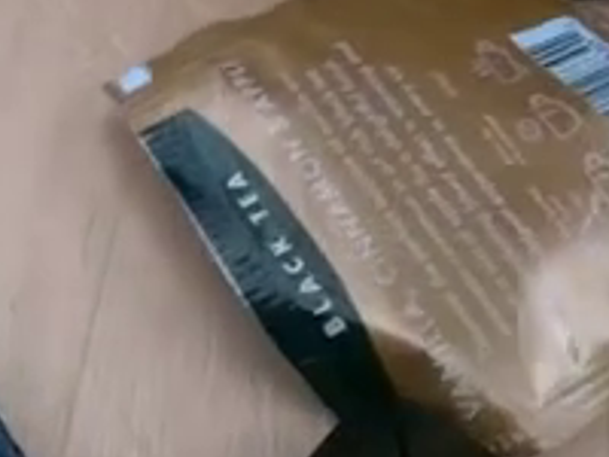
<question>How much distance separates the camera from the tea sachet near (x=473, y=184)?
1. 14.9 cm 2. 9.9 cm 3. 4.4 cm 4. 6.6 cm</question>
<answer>2</answer>
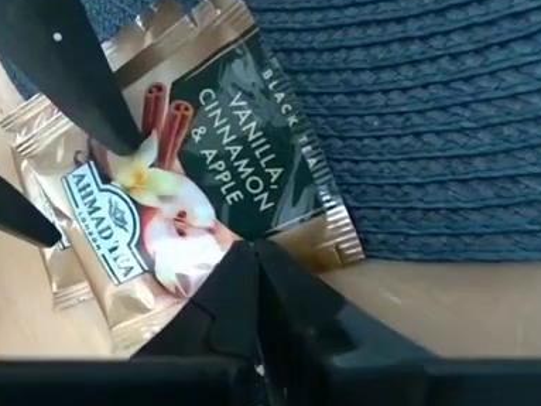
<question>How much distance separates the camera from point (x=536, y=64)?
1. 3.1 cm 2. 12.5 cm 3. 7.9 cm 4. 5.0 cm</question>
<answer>3</answer>
